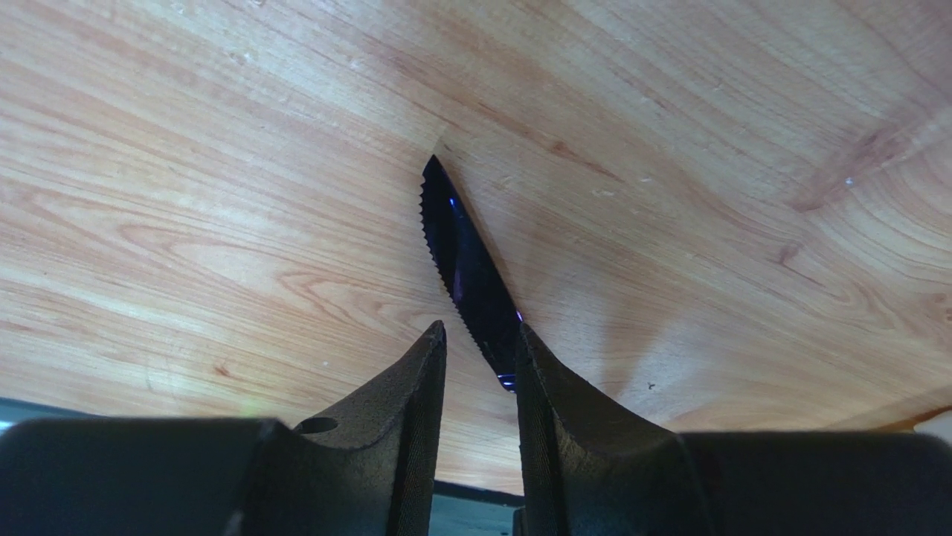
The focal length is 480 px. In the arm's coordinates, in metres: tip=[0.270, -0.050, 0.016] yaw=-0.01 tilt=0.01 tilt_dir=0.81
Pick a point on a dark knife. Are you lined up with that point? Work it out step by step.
Dark knife: at (471, 276)
Going straight down, the gripper lands at: (480, 311)
Gap right in the picture ≈ -0.003 m
Gap up in the picture ≈ 0.017 m
Picture right, in the arm's axes = (cos(yaw), sin(yaw)) = (cos(-0.01), sin(-0.01)) = (1.000, -0.010)
Picture up, in the arm's axes = (-sin(yaw), cos(yaw)) = (0.010, 1.000)
Move = gap right · picture right + gap up · picture up = -0.003 · (1.000, -0.010) + 0.017 · (0.010, 1.000) = (-0.003, 0.017) m
Target = tip + move = (0.270, -0.050) + (-0.003, 0.017) = (0.267, -0.033) m
Length of the move = √((-0.003)² + 0.017²) = 0.017 m
Lined up (within 0.02 m)? 0.017 < 0.02, so yes
